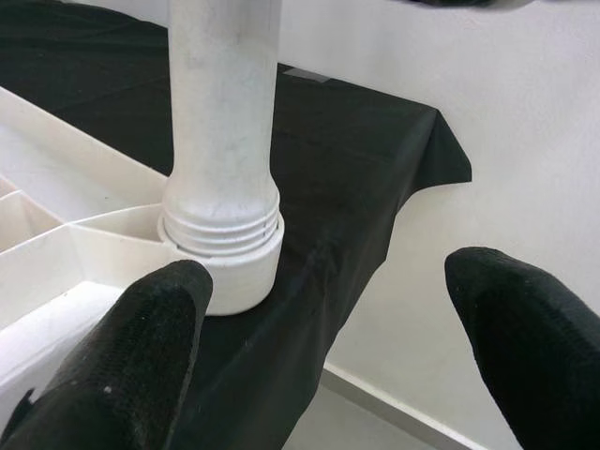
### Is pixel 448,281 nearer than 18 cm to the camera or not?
Yes

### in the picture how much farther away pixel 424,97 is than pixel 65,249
30.6 cm

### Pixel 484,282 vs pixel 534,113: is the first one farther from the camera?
No

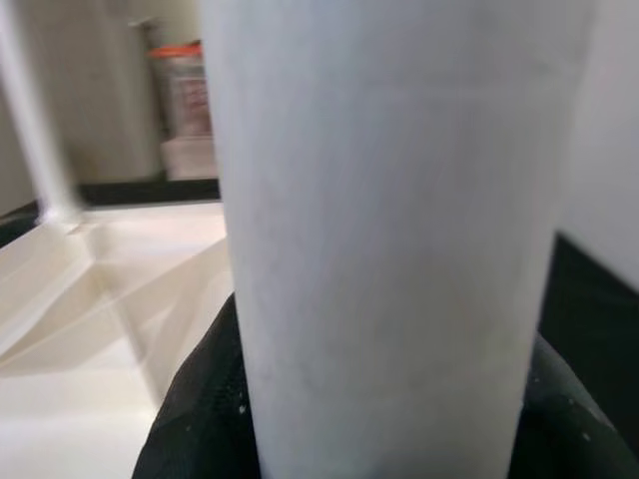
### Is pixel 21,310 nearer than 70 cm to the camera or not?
Yes

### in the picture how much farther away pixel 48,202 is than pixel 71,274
10.5 cm

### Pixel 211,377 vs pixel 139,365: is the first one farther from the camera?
No

